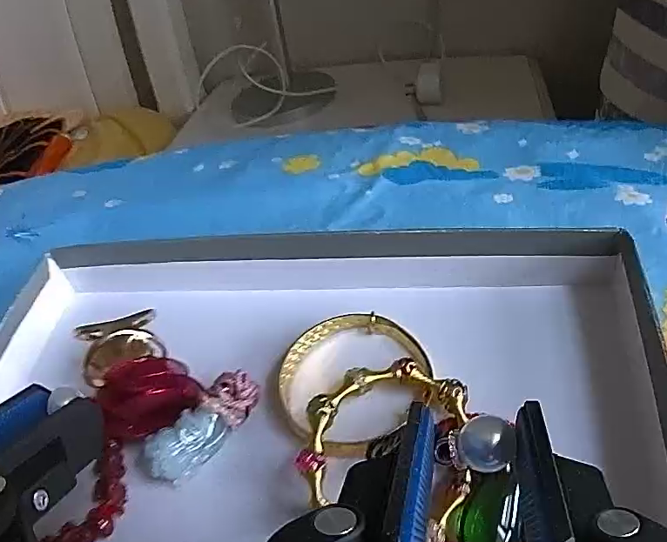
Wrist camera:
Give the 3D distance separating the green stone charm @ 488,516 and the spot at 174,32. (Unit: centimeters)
80.8 cm
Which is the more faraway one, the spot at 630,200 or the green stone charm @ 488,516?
the spot at 630,200
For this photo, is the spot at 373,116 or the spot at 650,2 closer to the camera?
the spot at 650,2
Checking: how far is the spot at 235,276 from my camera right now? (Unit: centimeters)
24.9 cm
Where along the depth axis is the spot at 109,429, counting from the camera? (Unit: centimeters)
19.7 cm
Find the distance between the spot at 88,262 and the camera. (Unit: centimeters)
26.8 cm
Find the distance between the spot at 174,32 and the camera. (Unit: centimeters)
75.3 cm
